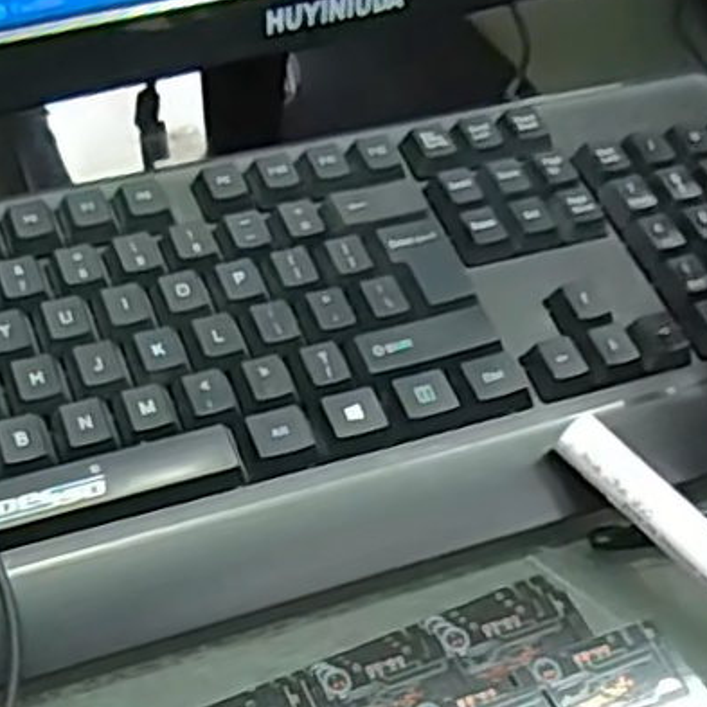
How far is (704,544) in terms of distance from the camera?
32.0 cm

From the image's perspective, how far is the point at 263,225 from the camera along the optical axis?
36.4 centimetres

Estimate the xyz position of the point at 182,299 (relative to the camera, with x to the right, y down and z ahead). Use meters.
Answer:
(-0.054, -0.016, 0.339)

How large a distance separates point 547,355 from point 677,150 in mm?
114

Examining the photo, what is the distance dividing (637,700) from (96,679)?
0.15 m

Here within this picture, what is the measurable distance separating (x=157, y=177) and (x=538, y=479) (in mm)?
162

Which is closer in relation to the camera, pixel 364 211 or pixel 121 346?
pixel 121 346

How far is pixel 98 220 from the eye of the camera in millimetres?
353

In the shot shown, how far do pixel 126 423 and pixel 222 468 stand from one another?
3.1 cm

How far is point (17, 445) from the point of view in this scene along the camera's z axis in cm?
29.8

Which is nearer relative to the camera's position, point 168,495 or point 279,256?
point 168,495

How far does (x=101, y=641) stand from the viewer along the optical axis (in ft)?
0.95

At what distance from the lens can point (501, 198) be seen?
1.281ft

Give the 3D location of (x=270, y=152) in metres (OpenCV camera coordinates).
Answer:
(-0.030, -0.069, 0.386)

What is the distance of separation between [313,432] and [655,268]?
5.60 inches

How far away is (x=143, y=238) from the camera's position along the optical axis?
0.35 meters

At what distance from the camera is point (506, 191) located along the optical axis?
15.49 inches

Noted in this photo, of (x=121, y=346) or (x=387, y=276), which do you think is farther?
(x=387, y=276)

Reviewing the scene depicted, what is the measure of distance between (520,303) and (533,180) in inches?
2.06

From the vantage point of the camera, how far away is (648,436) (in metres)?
0.34

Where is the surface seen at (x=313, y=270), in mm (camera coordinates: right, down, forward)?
(-14, -26, 355)
